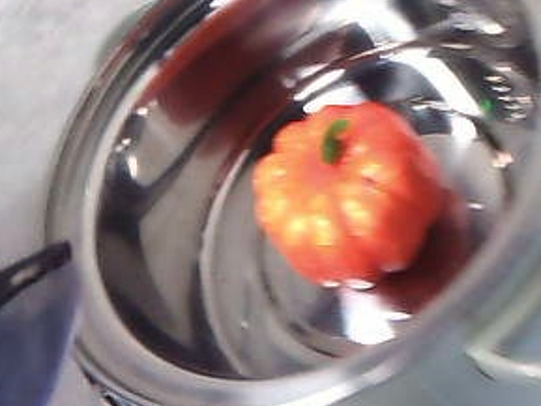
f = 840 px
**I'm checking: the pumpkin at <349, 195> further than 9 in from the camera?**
Yes

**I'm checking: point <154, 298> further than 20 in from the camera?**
No

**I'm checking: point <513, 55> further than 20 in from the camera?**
No

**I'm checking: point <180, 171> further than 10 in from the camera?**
Yes

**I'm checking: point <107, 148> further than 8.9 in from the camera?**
Yes

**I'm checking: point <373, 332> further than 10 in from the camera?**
Yes

